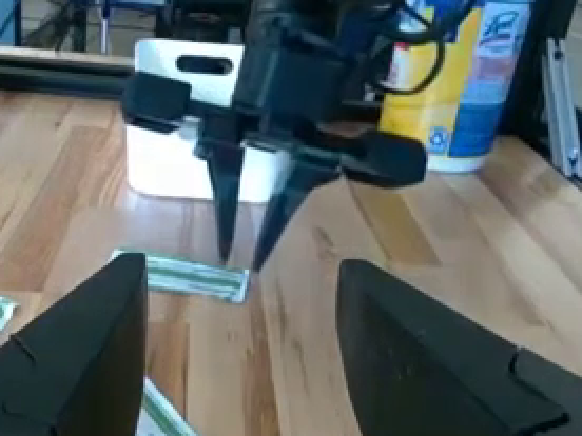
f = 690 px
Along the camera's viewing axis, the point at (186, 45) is 63.9 cm out.
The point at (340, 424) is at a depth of 34.3 cm.
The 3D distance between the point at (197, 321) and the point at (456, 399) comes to 33.3 cm.
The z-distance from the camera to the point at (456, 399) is 7.5 cm.
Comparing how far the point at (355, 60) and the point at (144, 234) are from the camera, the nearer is the point at (355, 60).
